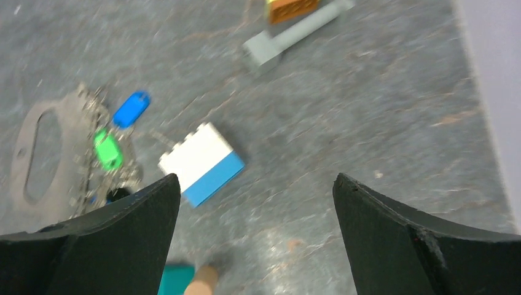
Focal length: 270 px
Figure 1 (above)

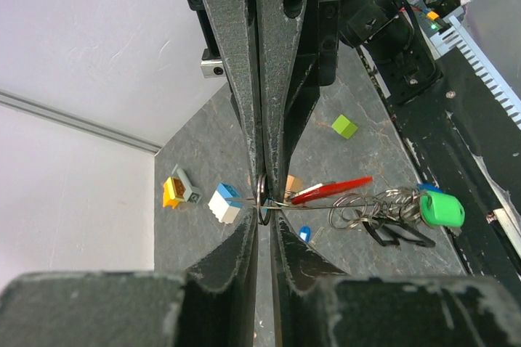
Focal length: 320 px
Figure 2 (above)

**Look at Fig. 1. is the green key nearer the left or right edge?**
left

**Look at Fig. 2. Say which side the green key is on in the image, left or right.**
right

